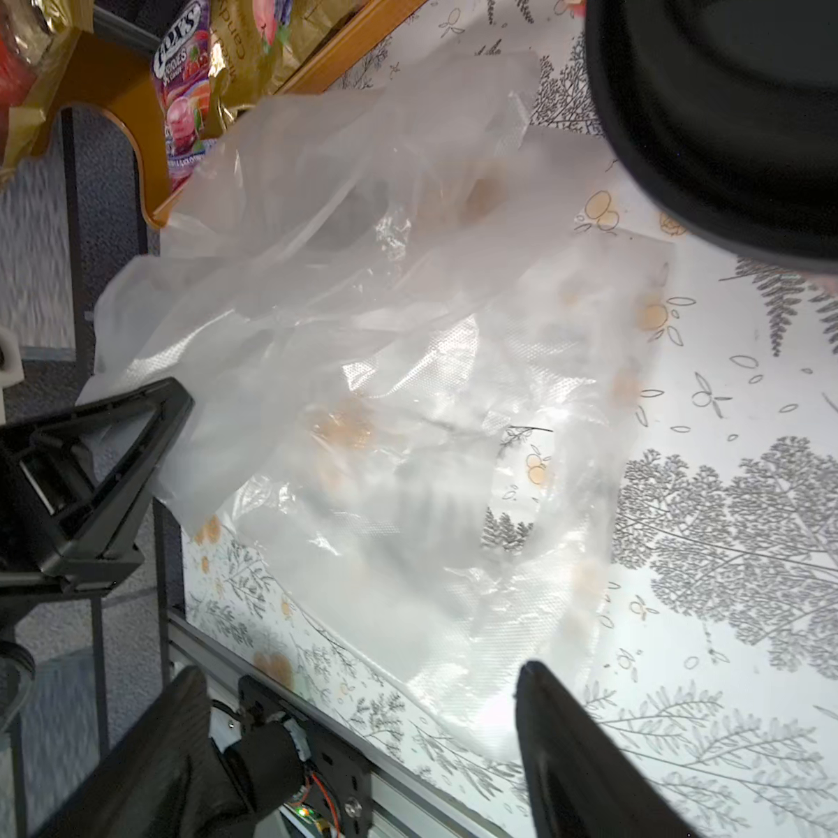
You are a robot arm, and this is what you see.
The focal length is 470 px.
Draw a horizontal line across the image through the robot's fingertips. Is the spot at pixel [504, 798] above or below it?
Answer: below
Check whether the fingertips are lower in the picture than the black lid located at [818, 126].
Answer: yes
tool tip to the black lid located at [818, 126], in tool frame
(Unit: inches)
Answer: 2.2 inches right, 3.6 inches up, 0.1 inches forward
